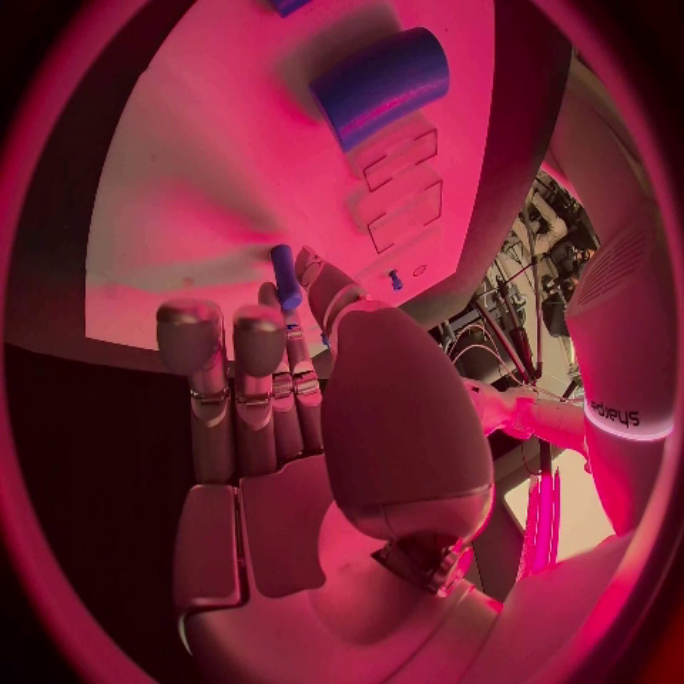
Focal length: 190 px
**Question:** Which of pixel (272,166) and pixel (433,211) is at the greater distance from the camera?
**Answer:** Pixel (433,211)

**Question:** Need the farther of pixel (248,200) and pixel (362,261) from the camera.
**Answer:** Pixel (362,261)

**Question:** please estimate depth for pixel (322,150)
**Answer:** 9.2 cm

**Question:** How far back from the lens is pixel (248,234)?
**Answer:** 11.6 cm

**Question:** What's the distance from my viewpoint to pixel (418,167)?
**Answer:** 10.6 cm

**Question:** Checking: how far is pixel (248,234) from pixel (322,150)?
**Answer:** 6.5 cm

